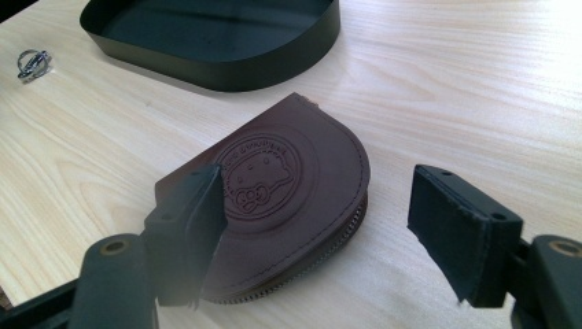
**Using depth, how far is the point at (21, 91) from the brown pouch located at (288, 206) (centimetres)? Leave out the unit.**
34.6

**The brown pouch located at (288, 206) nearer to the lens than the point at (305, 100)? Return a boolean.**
true

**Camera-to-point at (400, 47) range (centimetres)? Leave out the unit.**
22.8

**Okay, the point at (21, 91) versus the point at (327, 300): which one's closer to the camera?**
point at (327, 300)

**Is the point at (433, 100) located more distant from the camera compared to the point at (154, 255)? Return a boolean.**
true

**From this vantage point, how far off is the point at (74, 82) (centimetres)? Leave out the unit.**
29.9

